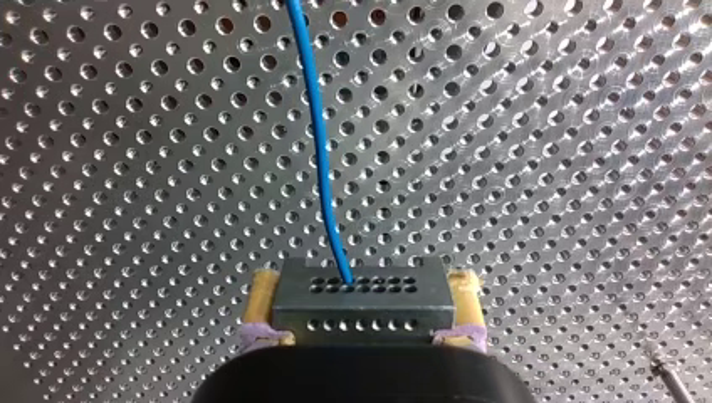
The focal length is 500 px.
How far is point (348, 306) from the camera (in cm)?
11.3
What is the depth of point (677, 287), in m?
0.356
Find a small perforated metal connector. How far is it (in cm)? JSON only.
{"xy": [360, 301], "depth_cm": 11.5}
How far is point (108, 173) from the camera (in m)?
0.313
